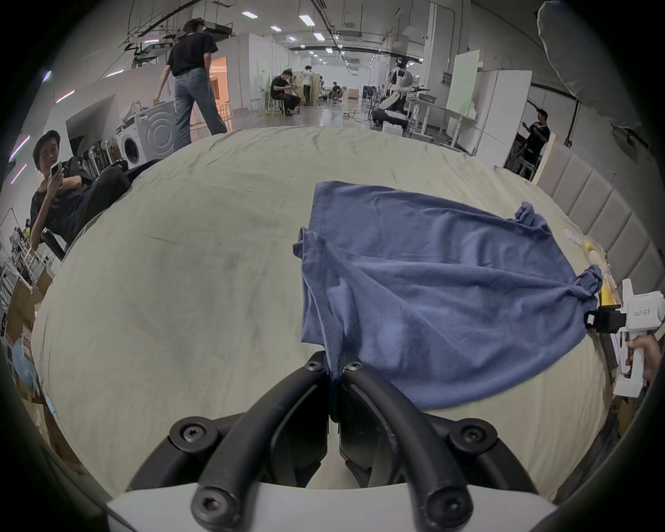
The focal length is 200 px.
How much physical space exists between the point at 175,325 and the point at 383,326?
0.201 metres

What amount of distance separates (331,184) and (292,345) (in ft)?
0.863

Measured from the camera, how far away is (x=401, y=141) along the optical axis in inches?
25.22

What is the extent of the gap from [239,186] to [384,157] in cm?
37.8

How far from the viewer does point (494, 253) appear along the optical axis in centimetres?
24.0

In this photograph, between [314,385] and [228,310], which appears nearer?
[314,385]

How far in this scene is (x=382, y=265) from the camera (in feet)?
0.649

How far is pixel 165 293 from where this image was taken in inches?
6.87

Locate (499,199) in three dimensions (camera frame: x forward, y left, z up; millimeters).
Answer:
(408, -474, 192)

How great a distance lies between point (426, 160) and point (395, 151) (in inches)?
3.98

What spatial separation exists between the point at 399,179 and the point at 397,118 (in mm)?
3672

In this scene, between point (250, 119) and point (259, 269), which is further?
point (250, 119)

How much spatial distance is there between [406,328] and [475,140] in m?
3.955

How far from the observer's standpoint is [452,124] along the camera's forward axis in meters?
3.160

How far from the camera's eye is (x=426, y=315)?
0.164 meters

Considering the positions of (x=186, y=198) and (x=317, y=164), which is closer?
(x=186, y=198)

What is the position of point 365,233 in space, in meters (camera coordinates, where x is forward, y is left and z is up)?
(0.246, -0.041, 0.042)

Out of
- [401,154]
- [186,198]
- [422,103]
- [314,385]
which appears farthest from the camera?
[422,103]

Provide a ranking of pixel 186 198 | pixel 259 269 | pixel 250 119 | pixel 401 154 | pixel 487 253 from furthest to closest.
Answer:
1. pixel 250 119
2. pixel 401 154
3. pixel 186 198
4. pixel 487 253
5. pixel 259 269

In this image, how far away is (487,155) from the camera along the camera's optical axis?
205.7cm

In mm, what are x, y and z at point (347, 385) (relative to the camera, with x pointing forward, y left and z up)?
(79, -7, -53)

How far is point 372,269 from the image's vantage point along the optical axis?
0.193 m

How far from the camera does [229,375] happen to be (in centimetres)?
13.4
